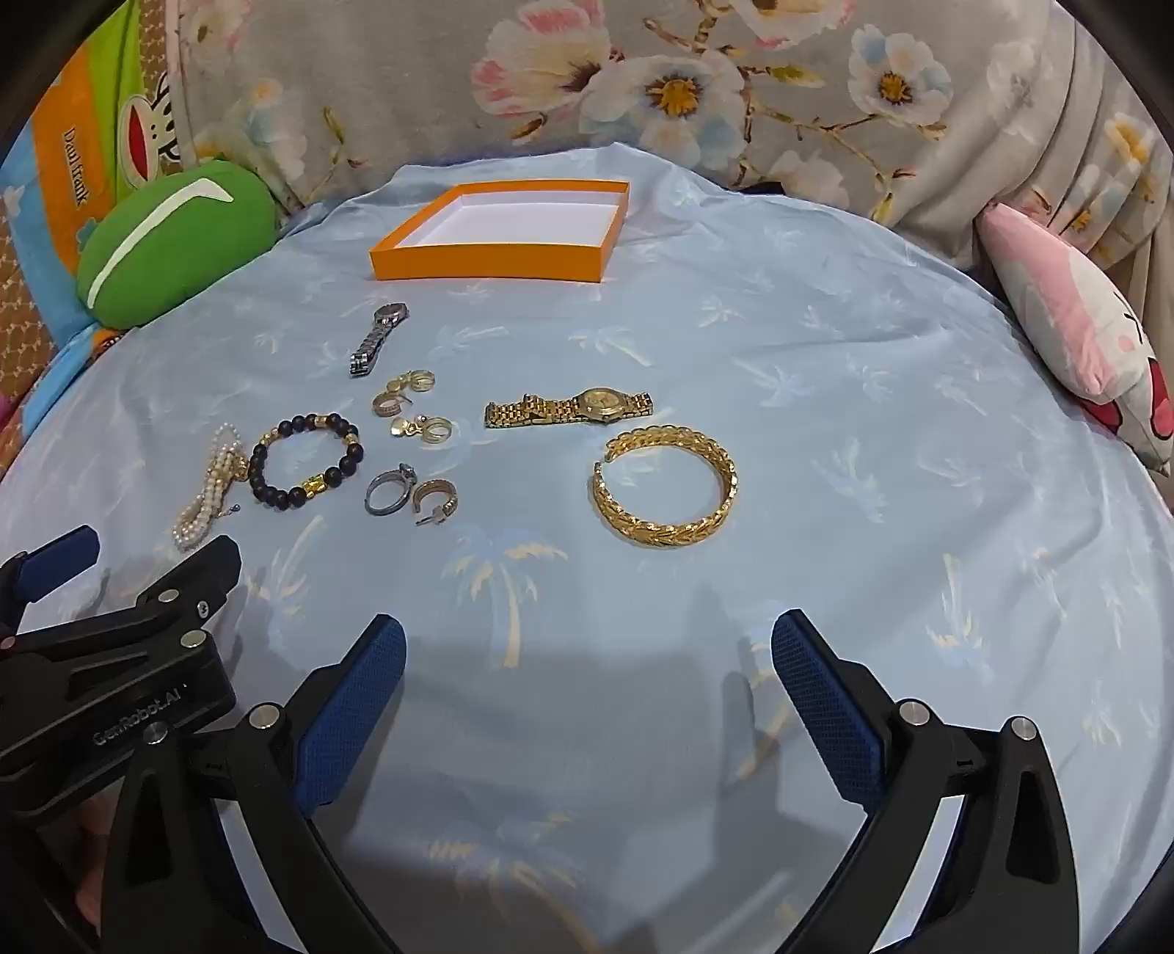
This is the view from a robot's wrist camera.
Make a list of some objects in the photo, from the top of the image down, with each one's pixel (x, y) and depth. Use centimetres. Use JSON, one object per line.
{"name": "orange box", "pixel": [564, 230], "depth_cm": 40.6}
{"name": "silver wristwatch", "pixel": [388, 316], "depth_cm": 27.4}
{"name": "gold wristwatch", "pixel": [604, 405], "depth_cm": 20.5}
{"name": "gold earring", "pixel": [432, 430], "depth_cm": 20.1}
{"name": "pearl bracelet", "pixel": [227, 461], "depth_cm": 16.9}
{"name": "black bead bracelet", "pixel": [332, 478], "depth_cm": 17.2}

